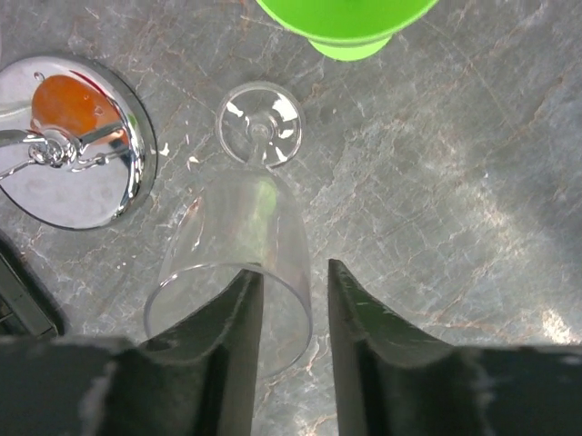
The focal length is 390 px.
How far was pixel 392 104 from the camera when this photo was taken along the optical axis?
0.295 m

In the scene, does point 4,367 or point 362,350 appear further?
point 362,350

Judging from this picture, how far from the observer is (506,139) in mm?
291

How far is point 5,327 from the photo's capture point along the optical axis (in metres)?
0.383

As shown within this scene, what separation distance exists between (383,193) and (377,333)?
0.813ft

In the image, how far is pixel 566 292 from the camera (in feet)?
1.055

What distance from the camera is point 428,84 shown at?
11.30 inches

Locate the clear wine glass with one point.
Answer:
(244, 227)

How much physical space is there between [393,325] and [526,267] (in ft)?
0.962

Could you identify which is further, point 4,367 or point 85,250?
point 85,250

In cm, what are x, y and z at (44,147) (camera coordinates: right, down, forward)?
(-18.6, -5.3, 30.0)

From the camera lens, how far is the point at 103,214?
0.337 metres

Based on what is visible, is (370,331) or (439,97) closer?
(370,331)

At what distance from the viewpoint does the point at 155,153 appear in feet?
1.083

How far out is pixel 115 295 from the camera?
1.259ft

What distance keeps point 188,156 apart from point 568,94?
29.4cm

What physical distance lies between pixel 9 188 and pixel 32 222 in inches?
1.73

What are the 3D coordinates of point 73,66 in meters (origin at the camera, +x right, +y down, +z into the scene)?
(-0.165, -0.115, 0.302)
